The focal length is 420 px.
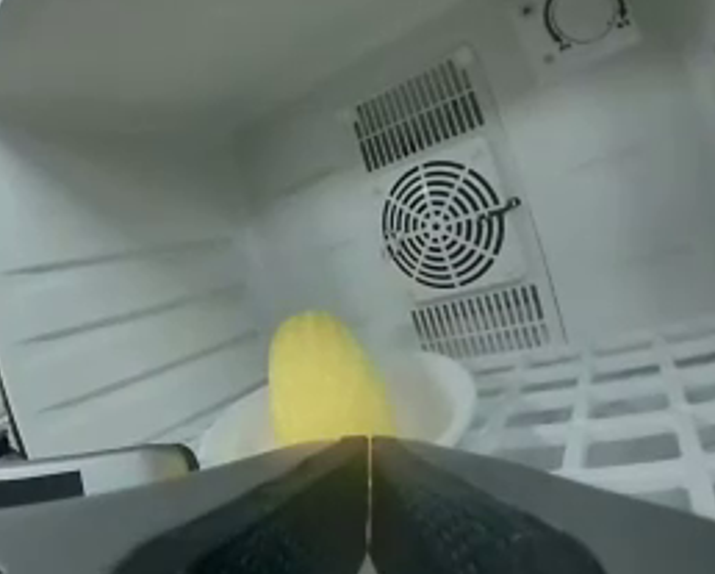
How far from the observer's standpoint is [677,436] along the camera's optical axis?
0.105 metres

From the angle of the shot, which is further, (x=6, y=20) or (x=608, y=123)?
(x=608, y=123)

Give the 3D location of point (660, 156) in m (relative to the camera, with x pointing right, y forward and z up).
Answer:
(0.161, 0.183, 0.065)

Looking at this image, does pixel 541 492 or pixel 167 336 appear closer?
pixel 541 492

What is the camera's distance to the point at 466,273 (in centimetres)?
25.5

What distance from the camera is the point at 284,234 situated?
0.330m

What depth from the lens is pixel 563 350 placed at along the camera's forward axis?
0.219 m

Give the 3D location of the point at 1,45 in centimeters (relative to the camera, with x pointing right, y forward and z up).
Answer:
(-17.8, 14.9, 11.2)

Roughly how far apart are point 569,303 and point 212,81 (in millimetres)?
265

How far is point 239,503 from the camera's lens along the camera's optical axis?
0.250 ft

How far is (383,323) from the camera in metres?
0.299

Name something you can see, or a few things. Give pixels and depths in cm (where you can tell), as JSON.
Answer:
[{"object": "corn", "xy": [320, 372]}, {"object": "round fan grille", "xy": [450, 220], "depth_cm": 25.2}]

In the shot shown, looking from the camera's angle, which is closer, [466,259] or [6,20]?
[6,20]

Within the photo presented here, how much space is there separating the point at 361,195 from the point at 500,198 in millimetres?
97

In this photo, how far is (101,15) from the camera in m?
0.157

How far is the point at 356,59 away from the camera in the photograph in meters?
0.261

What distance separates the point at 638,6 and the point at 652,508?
23.5 cm

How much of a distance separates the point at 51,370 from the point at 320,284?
0.190 meters
